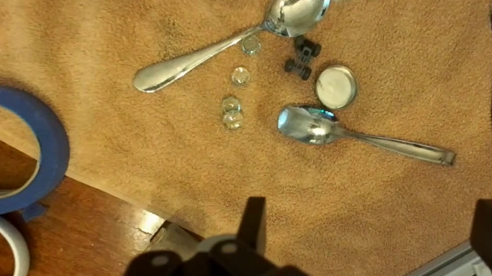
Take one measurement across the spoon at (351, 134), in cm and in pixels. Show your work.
True span: about 19.7 cm
Opposite edges: (278, 118), (454, 158)
Apparent span = sqrt((454 - 278)^2 + (158 - 118)^2) = 180 px
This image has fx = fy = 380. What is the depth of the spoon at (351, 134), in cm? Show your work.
Distance from the camera = focal length * true span / apparent span = 380 * 19.7 / 180 = 41.6 cm
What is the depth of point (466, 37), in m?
0.42
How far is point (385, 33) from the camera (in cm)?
39.7
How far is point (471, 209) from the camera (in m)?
0.44
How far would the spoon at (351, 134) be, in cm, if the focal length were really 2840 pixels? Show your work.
Distance from the camera = focal length * true span / apparent span = 2840 * 19.7 / 180 = 310.8 cm
